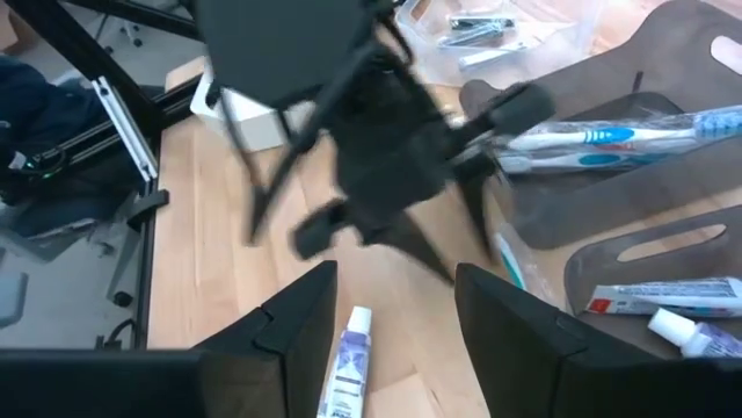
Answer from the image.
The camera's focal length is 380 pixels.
<question>Check the distance from my fingertips to the toothbrush at (717, 123). In centimetres, please. Leave out the unit.</question>
<answer>26.9</answer>
<question>Check the distance from my fingertips to the tube at (343, 393). In centimetres, please. Leave out the unit.</question>
<answer>20.1</answer>
